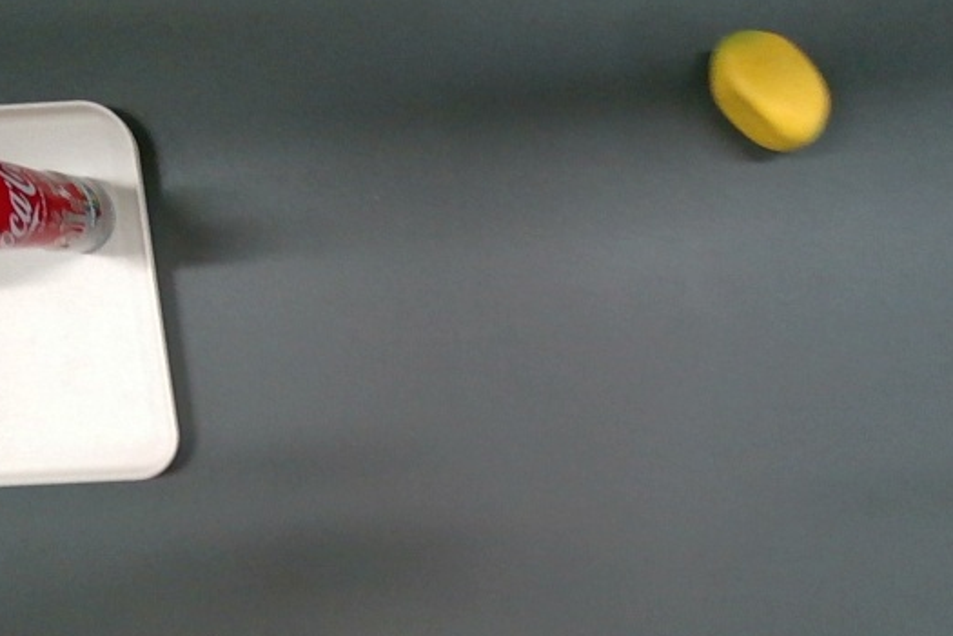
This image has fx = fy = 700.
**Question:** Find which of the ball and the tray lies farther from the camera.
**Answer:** The tray

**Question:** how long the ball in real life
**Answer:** 9.0 centimeters

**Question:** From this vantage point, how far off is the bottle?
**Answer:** 38.3 centimeters

